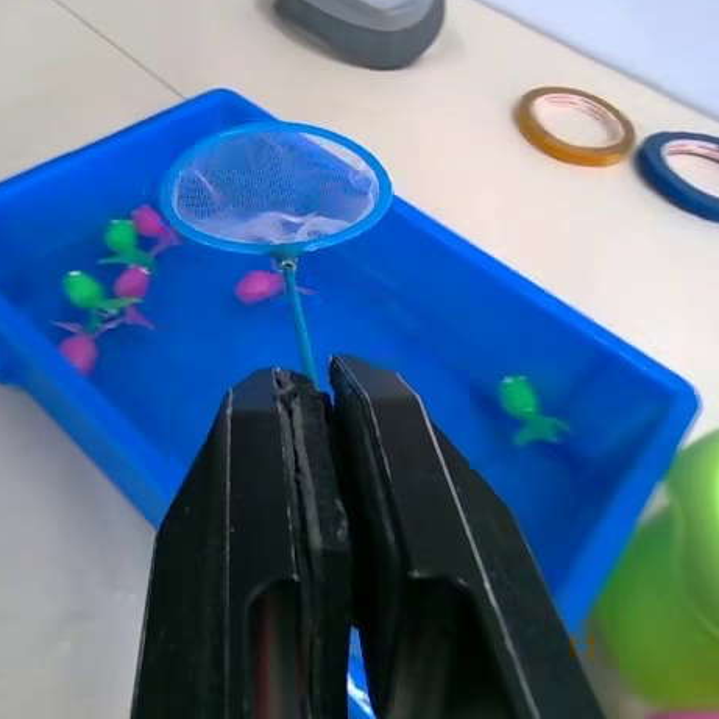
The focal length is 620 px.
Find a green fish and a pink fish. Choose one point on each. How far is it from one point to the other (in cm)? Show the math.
Green fish: pixel (517, 398), depth ~ 29.9 cm
Pink fish: pixel (258, 286), depth ~ 32.8 cm
Offset across the image ~ 14.0 cm
Depth offset = 32.8 - 29.9 = 2.9 cm
Straight-line distance = sqrt(offset across the image**2 + depth offset**2) = sqrt(14.0**2 + 2.9**2) = 14.3 cm
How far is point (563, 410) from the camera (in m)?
0.29
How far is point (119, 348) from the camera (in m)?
0.31
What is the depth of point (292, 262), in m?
0.20
